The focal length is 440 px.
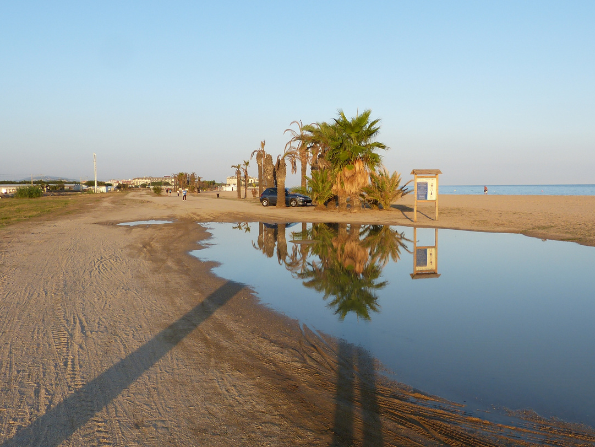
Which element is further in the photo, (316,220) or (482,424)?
(316,220)

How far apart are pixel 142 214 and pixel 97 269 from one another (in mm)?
18651

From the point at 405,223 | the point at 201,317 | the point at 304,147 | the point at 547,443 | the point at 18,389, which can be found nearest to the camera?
the point at 547,443

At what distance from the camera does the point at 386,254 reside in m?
13.3

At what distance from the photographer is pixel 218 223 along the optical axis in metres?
24.0

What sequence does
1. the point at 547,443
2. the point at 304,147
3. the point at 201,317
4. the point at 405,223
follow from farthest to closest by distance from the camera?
the point at 304,147, the point at 405,223, the point at 201,317, the point at 547,443

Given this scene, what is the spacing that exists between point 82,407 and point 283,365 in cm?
213

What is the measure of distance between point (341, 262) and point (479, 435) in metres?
8.36

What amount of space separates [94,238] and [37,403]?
12772 mm

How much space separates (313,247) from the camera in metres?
14.8

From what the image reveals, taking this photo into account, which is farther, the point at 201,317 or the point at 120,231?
the point at 120,231

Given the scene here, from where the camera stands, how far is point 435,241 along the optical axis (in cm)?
1663

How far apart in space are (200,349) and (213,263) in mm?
6462

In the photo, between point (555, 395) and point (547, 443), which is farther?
point (555, 395)

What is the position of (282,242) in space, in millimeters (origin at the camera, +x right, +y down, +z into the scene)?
(-566, 726, 16112)

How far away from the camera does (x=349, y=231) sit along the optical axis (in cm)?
1980

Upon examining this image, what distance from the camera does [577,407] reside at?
13.7ft

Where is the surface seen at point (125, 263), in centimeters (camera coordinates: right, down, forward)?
(-442, 103, 1118)

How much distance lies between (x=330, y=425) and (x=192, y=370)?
1.82 meters

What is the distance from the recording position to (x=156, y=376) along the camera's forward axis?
15.1 feet

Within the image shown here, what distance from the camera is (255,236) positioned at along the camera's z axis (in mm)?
18404

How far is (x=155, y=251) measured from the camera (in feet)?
43.9

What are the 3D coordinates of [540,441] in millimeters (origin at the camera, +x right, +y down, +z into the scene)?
(2021, 1808, 3562)
